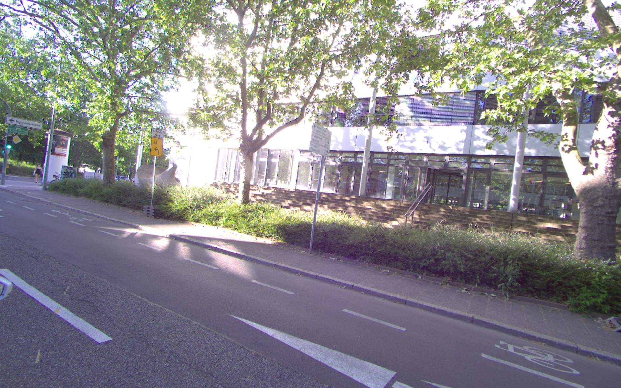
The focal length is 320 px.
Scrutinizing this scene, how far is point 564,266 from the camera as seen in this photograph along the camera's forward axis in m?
6.43

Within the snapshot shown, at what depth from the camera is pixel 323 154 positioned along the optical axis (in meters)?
9.18

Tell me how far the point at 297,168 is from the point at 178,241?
17950 mm

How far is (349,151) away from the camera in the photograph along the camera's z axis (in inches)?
925

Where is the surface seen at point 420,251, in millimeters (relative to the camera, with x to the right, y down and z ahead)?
(2770, 1203, 8127)

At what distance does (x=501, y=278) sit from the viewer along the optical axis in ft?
22.6

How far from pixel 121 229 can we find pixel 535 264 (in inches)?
440

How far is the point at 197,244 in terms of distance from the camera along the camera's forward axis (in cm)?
911

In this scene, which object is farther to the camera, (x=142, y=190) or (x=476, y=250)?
(x=142, y=190)

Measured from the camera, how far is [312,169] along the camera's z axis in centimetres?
2514

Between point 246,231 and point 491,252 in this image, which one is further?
point 246,231

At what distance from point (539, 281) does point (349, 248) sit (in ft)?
14.2

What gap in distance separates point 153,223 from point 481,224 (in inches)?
522

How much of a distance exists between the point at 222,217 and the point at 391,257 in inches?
249

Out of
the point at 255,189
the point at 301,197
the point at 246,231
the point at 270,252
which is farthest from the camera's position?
the point at 255,189

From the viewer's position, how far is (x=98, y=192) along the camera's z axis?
16342 mm

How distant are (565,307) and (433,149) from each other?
15.1 m

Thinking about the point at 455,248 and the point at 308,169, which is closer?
the point at 455,248

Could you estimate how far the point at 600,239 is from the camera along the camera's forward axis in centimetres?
659

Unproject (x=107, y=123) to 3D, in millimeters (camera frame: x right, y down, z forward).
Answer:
(-11555, -4280, 18009)

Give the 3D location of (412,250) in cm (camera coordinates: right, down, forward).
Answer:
(262, 120, 835)

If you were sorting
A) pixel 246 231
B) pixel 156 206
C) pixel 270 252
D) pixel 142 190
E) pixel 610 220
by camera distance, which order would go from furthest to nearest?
pixel 142 190, pixel 156 206, pixel 246 231, pixel 270 252, pixel 610 220

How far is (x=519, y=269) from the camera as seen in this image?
6712mm
